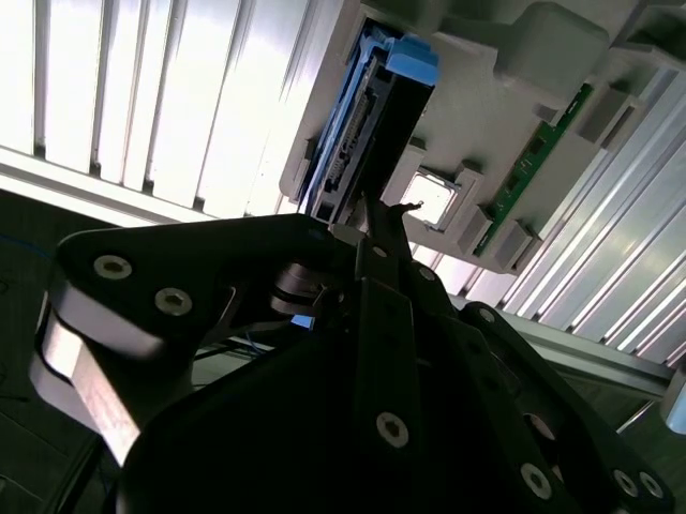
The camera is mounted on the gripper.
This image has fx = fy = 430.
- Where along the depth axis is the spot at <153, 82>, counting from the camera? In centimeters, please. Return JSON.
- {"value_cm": 28.6}
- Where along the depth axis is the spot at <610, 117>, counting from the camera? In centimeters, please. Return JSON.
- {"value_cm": 27.2}
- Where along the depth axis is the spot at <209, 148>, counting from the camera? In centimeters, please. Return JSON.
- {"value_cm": 31.0}
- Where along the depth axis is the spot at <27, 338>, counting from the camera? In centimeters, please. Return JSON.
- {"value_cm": 149.9}
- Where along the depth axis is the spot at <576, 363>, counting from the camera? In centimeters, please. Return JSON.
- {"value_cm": 42.3}
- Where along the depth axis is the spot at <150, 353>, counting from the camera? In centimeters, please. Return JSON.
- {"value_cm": 7.1}
